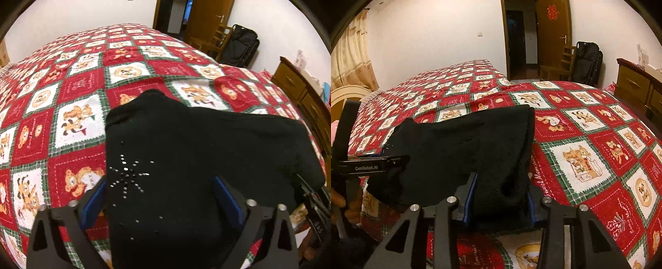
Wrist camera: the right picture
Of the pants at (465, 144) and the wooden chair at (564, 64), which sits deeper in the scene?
The wooden chair.
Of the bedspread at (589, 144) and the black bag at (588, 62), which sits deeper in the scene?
The black bag.
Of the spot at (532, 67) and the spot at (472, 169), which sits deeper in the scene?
The spot at (532, 67).
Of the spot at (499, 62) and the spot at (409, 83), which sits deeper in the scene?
The spot at (499, 62).
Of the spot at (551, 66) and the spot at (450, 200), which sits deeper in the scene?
The spot at (551, 66).
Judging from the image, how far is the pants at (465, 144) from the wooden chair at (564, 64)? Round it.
Around 212 cm.
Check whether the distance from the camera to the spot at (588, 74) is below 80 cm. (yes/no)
No.
